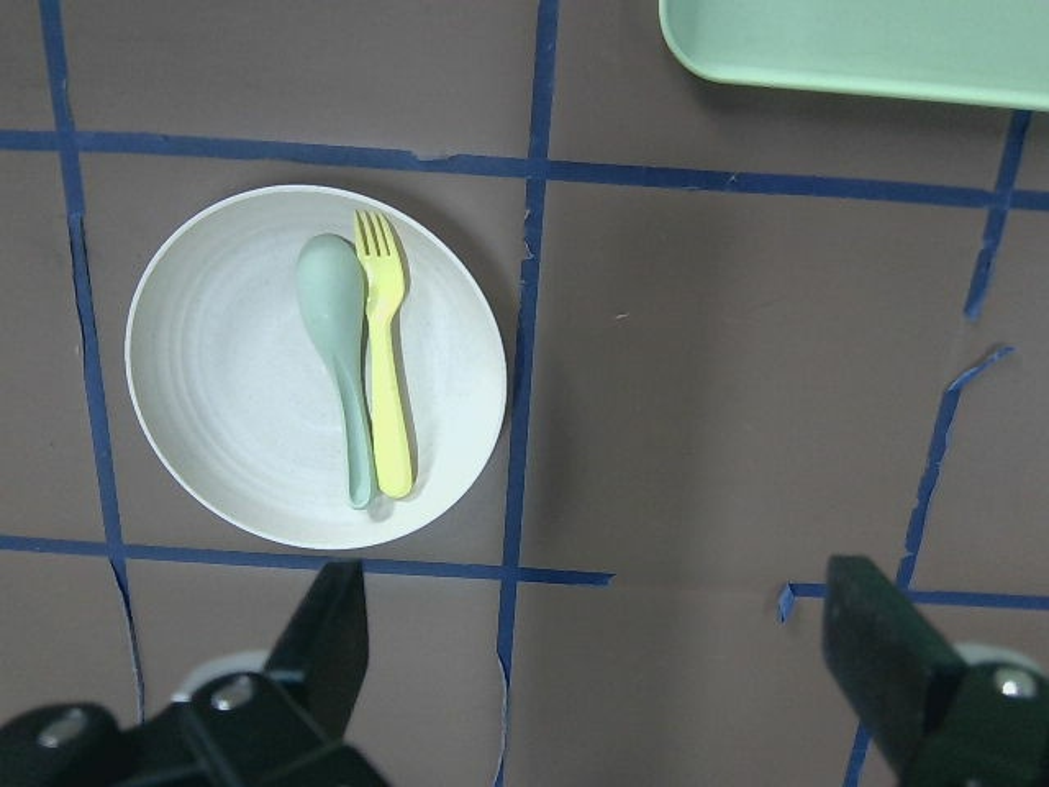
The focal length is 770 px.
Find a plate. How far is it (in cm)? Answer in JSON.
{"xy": [231, 395], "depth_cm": 42.8}
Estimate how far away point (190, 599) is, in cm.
47.3
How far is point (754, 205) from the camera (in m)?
0.395
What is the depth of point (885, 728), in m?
0.118
